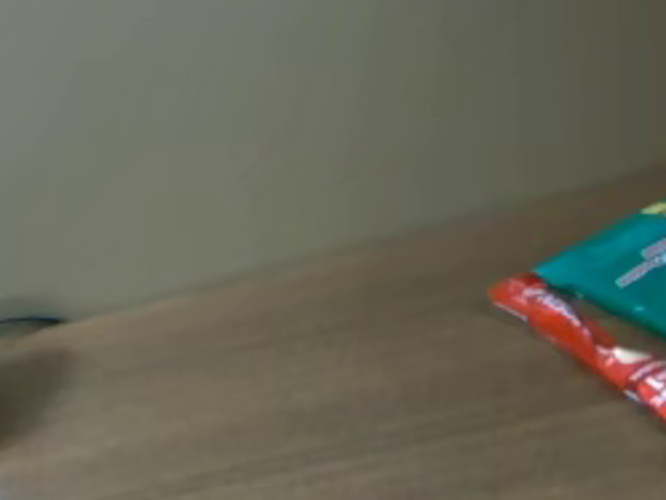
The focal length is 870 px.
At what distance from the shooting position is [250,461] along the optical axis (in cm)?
43.5

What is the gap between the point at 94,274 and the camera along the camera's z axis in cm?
62.3

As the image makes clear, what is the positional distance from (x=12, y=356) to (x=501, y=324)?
0.333 meters

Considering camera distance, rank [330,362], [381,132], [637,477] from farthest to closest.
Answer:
[381,132], [330,362], [637,477]

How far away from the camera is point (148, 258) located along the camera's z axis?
627 mm

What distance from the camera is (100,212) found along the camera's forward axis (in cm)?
60.6

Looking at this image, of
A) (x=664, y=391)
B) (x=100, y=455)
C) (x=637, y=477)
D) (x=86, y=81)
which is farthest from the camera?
(x=86, y=81)

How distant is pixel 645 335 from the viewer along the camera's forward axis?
46.8cm

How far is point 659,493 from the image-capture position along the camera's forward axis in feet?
1.221

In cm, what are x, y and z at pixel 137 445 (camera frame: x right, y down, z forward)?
(-10.9, 10.8, 46.7)

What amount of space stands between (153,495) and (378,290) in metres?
0.222

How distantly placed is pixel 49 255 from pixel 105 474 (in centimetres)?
21.8

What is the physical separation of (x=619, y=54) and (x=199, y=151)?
0.304 meters

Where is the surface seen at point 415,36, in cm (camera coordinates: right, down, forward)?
(5.4, -14.5, 60.9)

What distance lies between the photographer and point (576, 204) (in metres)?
0.649

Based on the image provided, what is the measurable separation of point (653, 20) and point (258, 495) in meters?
0.444

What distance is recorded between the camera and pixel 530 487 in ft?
1.270

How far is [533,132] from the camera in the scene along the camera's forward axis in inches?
25.76

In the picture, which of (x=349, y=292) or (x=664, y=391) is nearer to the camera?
(x=664, y=391)

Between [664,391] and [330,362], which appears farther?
[330,362]

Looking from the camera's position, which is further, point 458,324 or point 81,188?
point 81,188

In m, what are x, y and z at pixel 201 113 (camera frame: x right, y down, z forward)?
(-0.092, -0.094, 0.596)

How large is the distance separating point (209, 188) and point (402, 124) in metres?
0.144
